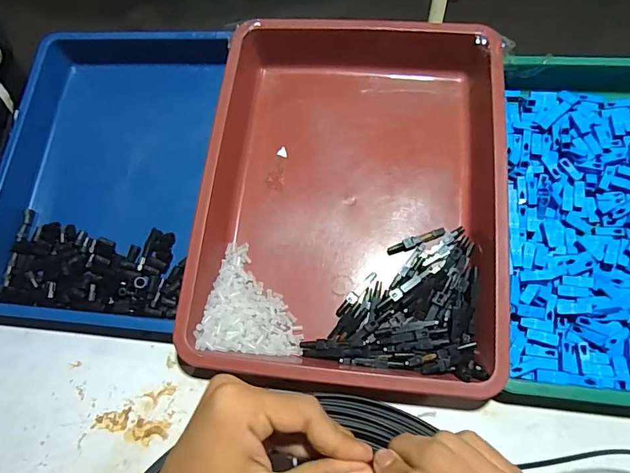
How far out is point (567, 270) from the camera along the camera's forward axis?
1.281 feet

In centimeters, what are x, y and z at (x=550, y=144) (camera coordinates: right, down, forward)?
(22.3, -8.7, 42.8)

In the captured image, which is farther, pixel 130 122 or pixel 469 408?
pixel 130 122

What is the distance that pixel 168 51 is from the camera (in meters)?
0.484

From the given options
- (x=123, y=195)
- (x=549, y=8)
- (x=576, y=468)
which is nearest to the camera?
(x=576, y=468)

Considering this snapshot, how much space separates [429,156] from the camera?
1.484 ft

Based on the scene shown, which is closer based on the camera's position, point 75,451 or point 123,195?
point 75,451

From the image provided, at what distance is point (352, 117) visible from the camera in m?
0.475

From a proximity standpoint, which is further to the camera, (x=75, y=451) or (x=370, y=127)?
(x=370, y=127)

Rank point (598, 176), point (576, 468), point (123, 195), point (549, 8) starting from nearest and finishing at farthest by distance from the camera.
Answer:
1. point (576, 468)
2. point (598, 176)
3. point (123, 195)
4. point (549, 8)

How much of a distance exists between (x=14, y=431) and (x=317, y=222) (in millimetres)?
313

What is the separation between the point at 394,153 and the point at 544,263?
174 millimetres

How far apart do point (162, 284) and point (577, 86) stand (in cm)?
46.4

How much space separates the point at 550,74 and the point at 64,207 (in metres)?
0.518

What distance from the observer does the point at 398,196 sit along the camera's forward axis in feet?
1.444

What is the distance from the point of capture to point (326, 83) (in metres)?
0.491

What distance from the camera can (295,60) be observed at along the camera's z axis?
0.495 meters

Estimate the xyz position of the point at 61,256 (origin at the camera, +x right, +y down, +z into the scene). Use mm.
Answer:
(-258, 20, 444)

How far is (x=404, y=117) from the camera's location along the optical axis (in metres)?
0.474

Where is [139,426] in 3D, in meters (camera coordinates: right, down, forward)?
(-0.144, 0.155, 0.355)

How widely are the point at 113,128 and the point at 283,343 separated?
302 millimetres

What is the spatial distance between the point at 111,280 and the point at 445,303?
0.314 metres

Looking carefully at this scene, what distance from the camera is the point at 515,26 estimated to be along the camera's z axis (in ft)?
8.285
